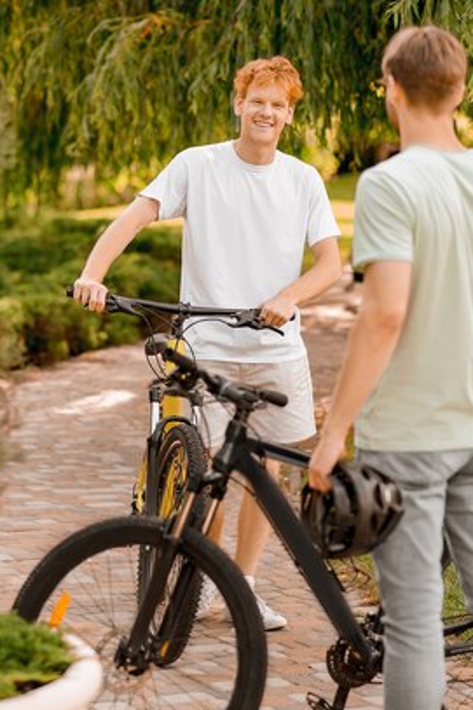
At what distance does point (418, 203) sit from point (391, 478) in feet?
2.11

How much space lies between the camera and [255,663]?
442cm

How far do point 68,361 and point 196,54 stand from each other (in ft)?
15.5

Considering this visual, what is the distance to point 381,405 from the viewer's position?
433 centimetres

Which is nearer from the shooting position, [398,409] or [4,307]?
[398,409]

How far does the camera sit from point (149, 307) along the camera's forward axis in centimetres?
565

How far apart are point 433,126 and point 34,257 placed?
13.3 metres

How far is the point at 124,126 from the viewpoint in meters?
11.8

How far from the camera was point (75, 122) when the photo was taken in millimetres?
11600

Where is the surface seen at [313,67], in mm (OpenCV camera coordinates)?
(420, -1573, 10160)

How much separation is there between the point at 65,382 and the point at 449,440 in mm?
9502

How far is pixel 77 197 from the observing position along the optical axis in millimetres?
24429

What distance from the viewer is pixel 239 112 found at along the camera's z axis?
19.8 ft

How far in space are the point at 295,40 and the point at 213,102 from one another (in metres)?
0.75

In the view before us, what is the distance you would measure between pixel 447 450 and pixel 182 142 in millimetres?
6958

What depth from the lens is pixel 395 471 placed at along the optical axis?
4.32 metres

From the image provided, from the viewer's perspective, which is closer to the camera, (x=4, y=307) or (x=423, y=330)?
(x=423, y=330)

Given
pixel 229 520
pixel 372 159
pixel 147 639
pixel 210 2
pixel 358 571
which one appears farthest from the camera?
pixel 372 159

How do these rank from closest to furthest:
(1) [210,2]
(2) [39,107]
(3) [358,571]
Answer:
1. (3) [358,571]
2. (1) [210,2]
3. (2) [39,107]

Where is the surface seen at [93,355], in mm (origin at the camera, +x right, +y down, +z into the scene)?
(-1175, 0, 15213)

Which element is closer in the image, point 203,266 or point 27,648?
point 27,648

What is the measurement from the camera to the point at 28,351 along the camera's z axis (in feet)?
48.2

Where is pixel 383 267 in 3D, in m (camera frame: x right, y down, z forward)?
(0.33, -0.20, 4.15)
